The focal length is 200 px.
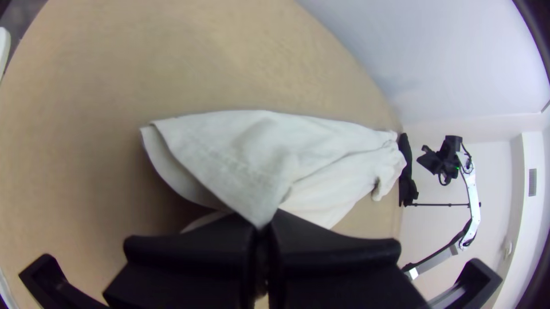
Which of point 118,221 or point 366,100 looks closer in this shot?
point 118,221

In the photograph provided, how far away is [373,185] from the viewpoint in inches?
16.01

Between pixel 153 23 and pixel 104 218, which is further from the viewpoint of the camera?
pixel 153 23

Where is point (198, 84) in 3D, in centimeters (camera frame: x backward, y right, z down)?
(-16.6, -5.7, -6.8)

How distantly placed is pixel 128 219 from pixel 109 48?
143mm

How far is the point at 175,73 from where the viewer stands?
0.498ft

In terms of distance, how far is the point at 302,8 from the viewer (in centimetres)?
29.7

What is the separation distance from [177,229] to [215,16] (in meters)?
0.224

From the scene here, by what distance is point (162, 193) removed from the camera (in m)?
0.142

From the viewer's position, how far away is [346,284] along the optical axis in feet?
0.126

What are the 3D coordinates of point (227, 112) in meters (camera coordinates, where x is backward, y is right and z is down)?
(-0.160, -0.028, -0.038)

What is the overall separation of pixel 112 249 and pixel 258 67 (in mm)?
234

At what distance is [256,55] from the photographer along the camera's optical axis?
213 millimetres

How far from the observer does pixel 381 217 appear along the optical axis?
49.4cm

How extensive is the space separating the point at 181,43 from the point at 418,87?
0.824 meters

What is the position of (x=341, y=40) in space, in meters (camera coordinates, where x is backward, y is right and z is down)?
(-0.415, 0.208, -0.304)

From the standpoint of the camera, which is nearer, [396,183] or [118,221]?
[118,221]

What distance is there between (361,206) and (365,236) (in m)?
0.097

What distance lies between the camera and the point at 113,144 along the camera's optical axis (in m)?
0.119

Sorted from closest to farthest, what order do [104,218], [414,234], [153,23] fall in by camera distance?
[104,218]
[153,23]
[414,234]

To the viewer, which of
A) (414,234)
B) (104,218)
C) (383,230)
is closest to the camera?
(104,218)

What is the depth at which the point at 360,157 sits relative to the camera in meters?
0.325

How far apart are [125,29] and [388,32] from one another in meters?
0.532
